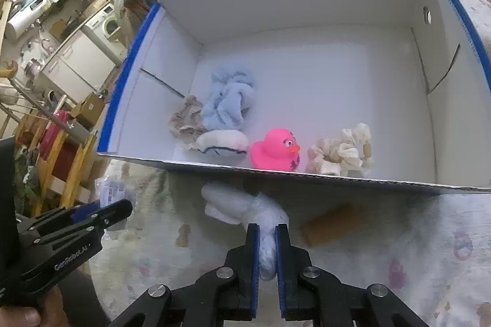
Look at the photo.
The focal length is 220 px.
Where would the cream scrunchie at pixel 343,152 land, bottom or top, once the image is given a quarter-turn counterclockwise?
Top.
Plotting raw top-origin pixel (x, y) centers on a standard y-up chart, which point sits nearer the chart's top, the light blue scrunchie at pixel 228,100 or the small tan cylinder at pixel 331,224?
The small tan cylinder.
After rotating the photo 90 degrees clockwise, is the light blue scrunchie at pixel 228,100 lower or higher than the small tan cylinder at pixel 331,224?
Higher.
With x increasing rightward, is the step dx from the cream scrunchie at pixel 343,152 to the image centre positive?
No.
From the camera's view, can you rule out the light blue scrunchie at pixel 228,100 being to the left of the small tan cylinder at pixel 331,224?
No.
